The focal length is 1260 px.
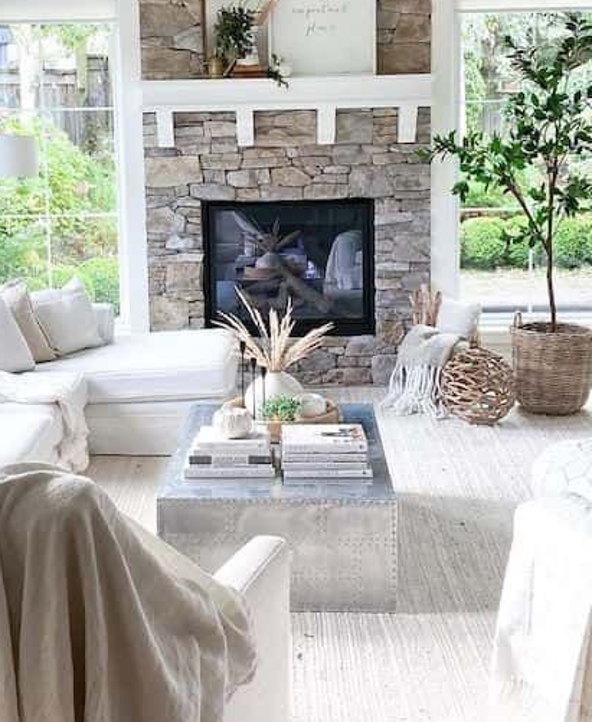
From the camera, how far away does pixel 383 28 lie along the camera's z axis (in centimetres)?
674

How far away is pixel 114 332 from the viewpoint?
6.56 metres

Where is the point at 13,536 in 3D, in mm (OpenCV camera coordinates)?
(-467, 291, 2082)

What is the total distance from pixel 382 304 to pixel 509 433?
4.34 ft

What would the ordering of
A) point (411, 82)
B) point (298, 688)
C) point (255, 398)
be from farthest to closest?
point (411, 82) → point (255, 398) → point (298, 688)

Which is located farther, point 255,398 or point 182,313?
point 182,313

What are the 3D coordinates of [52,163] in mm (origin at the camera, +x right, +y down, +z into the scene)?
(-1348, -1093, 6913)

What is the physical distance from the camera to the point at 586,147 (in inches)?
249

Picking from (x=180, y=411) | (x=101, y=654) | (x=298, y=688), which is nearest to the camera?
(x=101, y=654)

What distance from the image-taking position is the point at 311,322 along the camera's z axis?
281 inches

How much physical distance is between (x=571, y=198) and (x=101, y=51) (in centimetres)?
264

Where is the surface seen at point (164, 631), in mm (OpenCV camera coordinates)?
(-223, 459, 2151)

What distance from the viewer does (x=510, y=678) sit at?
3015 millimetres

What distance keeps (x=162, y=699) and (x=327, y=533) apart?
178cm

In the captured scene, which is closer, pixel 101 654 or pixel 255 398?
pixel 101 654

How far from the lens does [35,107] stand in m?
6.84

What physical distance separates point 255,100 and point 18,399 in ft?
8.20

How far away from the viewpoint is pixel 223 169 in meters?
6.85

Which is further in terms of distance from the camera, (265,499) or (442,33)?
(442,33)

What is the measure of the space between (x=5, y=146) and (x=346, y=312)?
2188mm

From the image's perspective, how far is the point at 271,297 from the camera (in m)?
7.11

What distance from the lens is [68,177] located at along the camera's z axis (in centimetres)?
694

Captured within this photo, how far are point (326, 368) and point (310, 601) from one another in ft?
10.7
